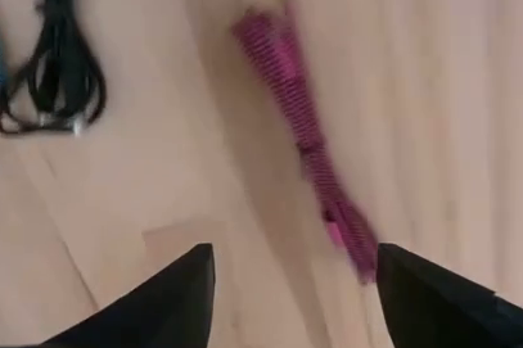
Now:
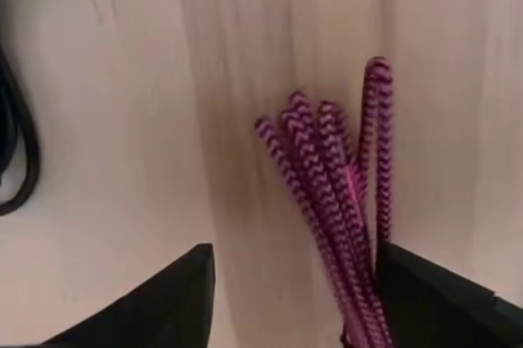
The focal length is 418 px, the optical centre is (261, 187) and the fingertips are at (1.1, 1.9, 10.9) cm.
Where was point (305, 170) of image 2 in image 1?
[259, 53]
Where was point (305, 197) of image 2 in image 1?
[262, 68]
